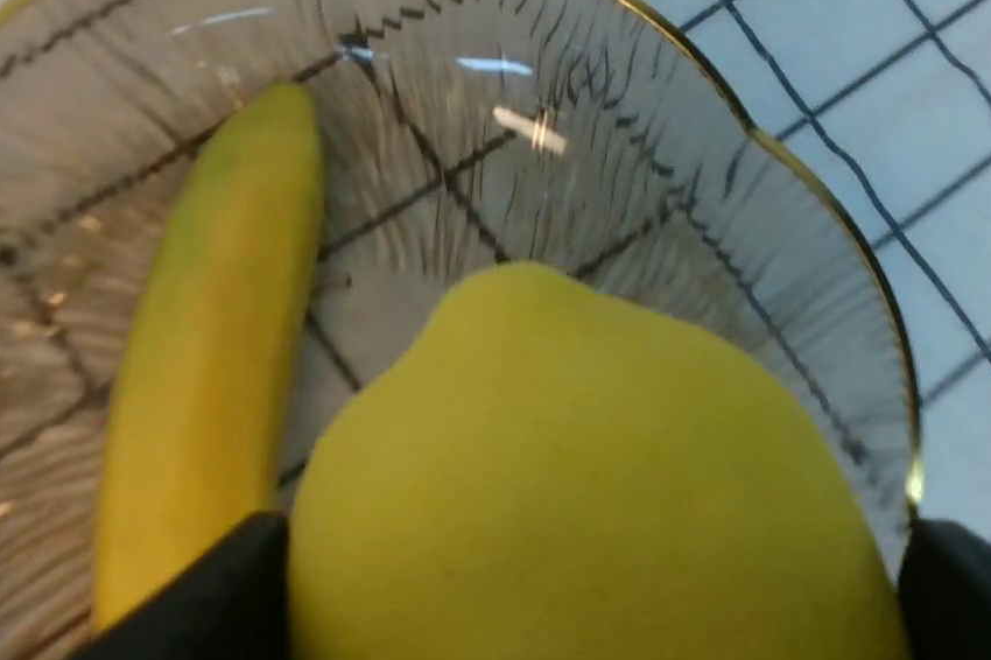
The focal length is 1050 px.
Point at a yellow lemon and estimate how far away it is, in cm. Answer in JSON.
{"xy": [589, 507], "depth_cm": 9.3}
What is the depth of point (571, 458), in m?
0.095
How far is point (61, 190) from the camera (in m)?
0.229
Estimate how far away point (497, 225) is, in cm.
26.3
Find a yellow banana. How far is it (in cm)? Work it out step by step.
Pixel: (210, 334)
Edge pixels: (127, 346), (290, 375)
Size in the image = √((290 - 127)² + (375 - 346)²) = 166 px
Physical size ≈ 3.1 cm
Distance from the camera = focal length · physical size / size in the image = 1050 · 3.1 / 166 = 19.6 cm
